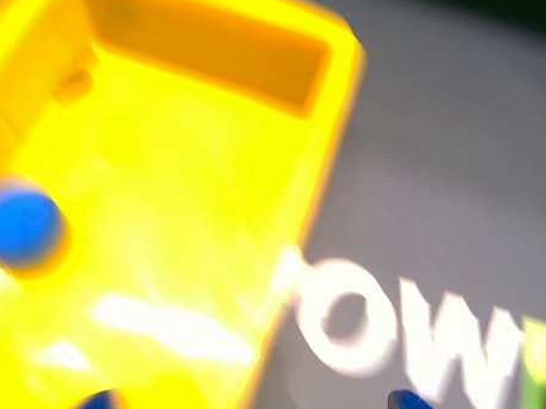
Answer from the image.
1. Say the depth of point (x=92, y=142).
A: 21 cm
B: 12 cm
A: 21 cm
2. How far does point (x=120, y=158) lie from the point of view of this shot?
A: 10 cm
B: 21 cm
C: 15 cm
B: 21 cm
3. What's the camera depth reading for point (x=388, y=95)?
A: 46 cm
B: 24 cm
B: 24 cm
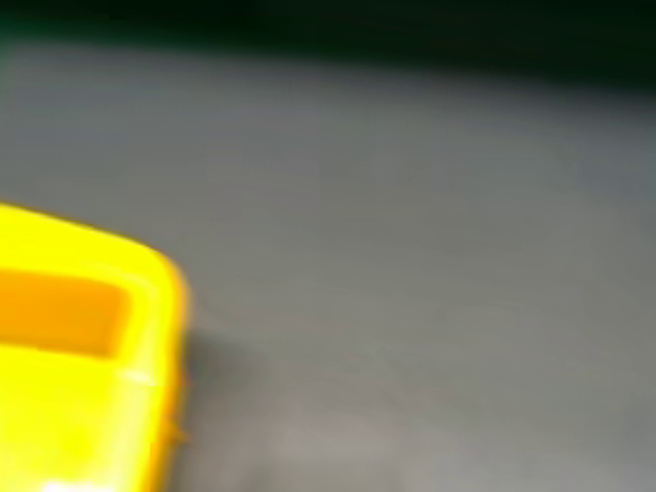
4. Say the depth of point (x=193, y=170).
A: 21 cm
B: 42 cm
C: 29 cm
A: 21 cm
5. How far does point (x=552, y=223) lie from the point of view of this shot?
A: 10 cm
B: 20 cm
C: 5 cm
B: 20 cm
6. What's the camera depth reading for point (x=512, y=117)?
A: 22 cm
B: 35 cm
A: 22 cm
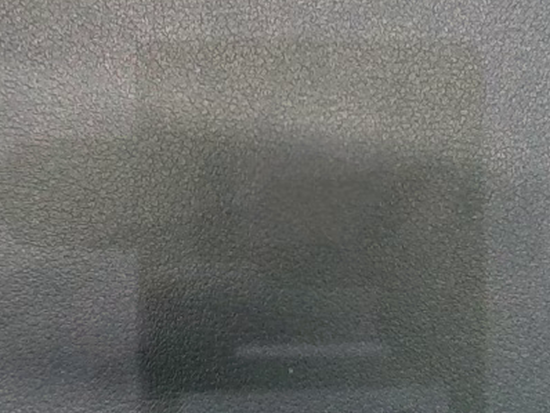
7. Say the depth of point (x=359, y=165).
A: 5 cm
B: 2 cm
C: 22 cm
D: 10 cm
D: 10 cm
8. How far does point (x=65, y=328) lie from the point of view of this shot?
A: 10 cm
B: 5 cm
A: 10 cm
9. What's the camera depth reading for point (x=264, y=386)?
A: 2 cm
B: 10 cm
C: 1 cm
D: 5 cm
B: 10 cm
